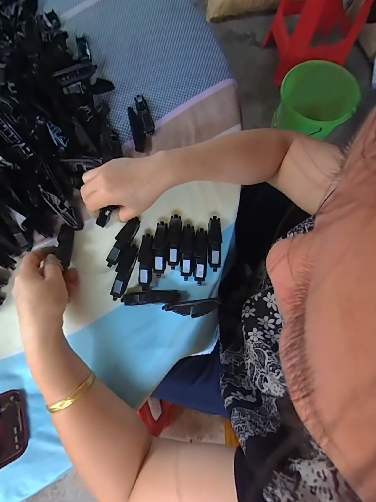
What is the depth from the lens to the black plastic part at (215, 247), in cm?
34.6
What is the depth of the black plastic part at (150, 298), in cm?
33.0
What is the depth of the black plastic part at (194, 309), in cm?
32.8
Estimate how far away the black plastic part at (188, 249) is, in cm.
34.5
